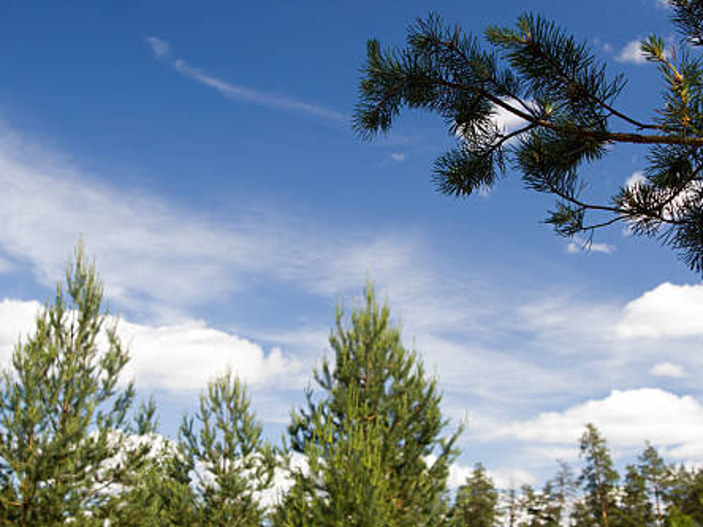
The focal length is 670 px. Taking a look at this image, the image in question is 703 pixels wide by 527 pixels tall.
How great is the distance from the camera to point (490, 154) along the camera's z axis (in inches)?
132

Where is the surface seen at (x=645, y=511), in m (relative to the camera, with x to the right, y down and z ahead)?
(20.44, 17.28, 45.69)

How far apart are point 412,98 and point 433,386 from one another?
9501 millimetres

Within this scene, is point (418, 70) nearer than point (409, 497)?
Yes

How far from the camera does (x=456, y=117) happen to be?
320 centimetres

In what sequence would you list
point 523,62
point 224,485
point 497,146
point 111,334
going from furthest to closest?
point 224,485
point 111,334
point 497,146
point 523,62

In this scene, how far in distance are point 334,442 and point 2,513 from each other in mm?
4602

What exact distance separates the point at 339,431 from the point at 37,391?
4.47m

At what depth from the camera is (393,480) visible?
11122mm

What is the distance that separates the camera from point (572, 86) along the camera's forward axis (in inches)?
107

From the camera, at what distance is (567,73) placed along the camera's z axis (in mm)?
2744

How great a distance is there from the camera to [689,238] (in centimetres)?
322

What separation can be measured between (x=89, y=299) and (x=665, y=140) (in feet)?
32.8

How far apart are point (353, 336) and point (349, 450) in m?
3.21

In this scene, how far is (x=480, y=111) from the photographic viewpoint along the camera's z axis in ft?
10.2

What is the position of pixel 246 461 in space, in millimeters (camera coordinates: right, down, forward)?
(-2207, 4182, 14430)

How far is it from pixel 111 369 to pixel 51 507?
79.5 inches

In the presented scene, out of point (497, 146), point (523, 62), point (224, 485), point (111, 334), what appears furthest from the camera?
point (224, 485)

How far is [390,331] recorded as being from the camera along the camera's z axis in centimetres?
1222

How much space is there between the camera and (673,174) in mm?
3029

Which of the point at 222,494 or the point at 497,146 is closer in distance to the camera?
the point at 497,146

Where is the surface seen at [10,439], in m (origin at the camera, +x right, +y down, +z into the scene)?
(-4.70, 2.43, 9.64)

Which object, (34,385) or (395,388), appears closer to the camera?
(34,385)
